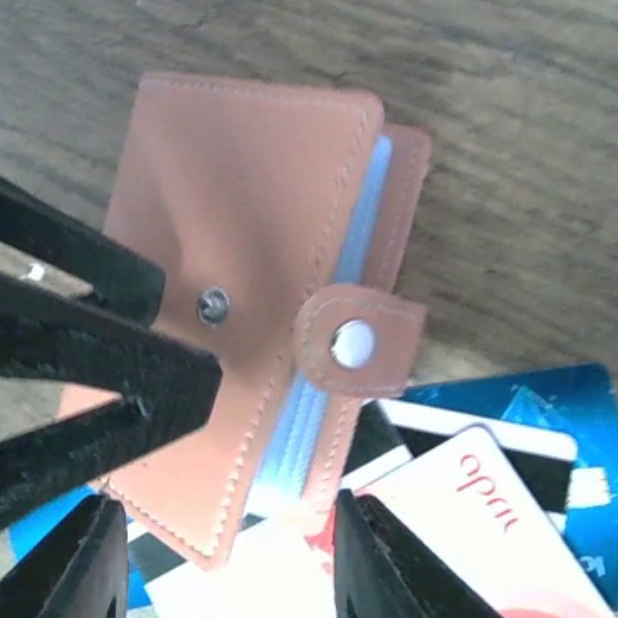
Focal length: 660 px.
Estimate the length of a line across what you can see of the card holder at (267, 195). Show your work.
True span ≈ 10.3 cm
Edges: (256, 509), (270, 85)
Span in pixels = √((270 - 256)² + (509 - 85)²) = 424 px
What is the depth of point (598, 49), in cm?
14.7
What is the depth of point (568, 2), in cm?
14.9
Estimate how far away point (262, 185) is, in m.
0.14
